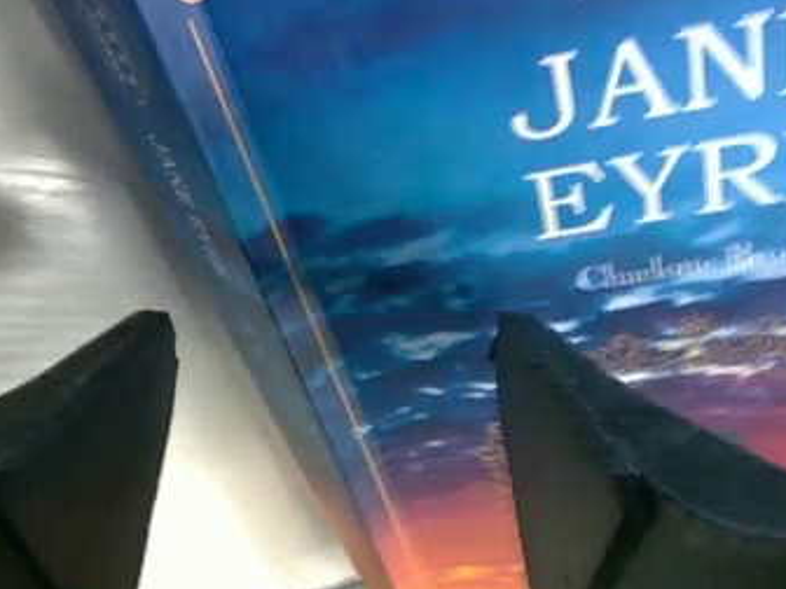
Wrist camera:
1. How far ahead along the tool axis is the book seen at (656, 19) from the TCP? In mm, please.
14
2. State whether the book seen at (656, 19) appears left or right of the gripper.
right
